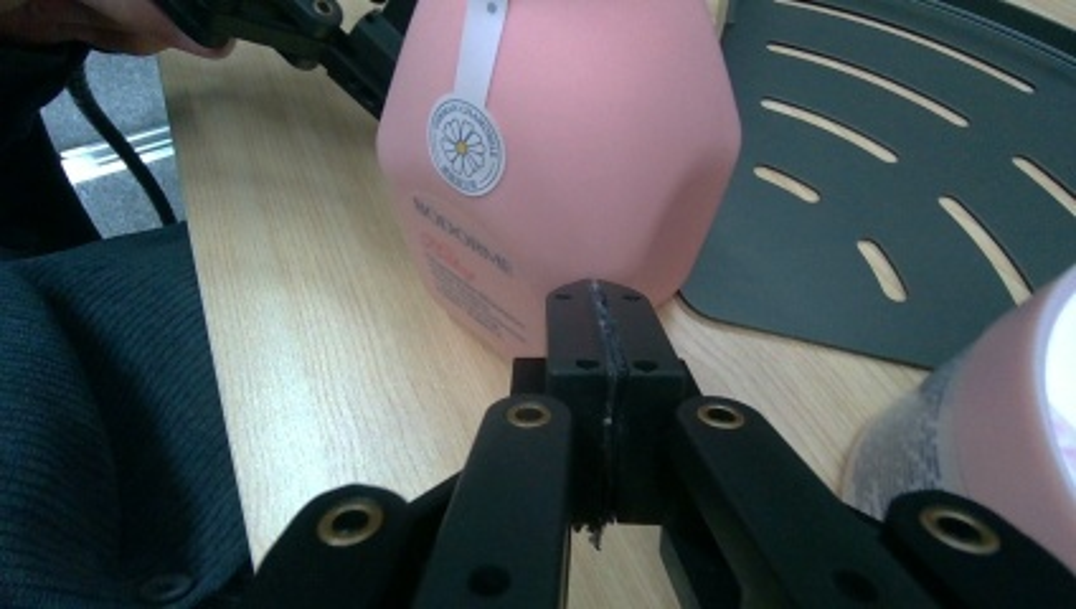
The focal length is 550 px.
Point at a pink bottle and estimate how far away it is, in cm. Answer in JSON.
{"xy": [559, 138], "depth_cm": 11.7}
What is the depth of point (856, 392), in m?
0.161
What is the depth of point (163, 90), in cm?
24.3
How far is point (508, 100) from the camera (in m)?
0.116
